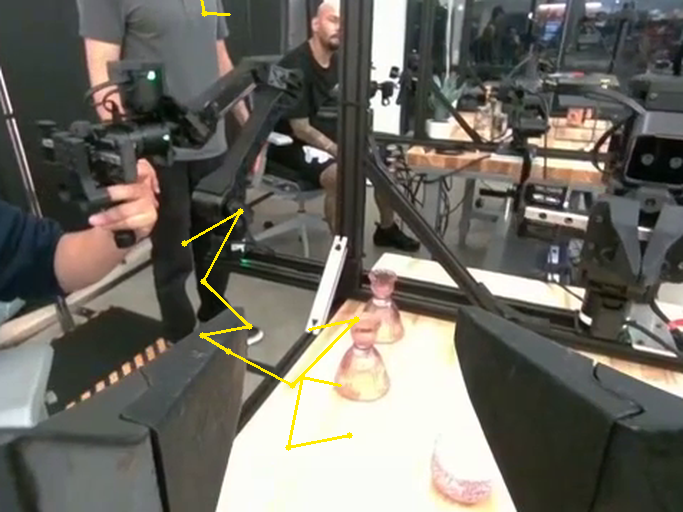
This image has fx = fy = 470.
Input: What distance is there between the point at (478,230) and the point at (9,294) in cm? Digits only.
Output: 238.9
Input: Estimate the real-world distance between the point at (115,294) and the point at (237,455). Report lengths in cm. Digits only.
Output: 220.6
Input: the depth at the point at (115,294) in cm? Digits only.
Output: 238.8
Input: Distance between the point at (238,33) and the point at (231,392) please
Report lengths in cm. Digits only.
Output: 340.9
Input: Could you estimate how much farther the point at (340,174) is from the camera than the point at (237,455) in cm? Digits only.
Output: 20.0
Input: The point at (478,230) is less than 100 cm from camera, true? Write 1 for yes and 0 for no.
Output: 0
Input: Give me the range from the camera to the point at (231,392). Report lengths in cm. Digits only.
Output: 8.9
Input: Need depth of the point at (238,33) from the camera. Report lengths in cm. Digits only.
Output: 307.0
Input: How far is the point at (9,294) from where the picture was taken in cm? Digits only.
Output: 65.2
